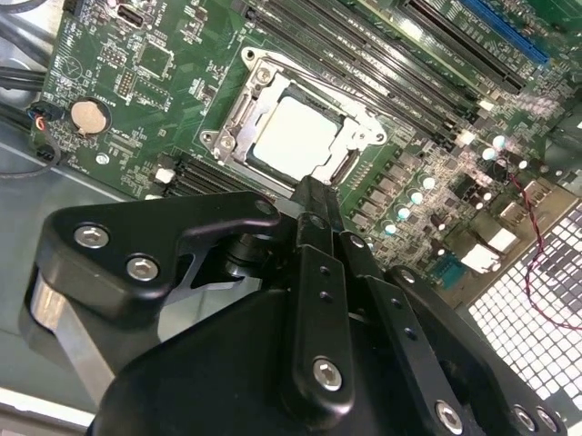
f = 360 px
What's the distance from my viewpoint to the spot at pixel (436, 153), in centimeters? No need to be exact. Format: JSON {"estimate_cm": 24}
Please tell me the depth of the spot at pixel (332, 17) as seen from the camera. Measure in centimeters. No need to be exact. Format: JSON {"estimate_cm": 20}
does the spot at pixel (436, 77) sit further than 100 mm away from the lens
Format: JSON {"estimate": true}
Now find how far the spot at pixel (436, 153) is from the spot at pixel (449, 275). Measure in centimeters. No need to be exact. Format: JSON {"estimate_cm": 10}
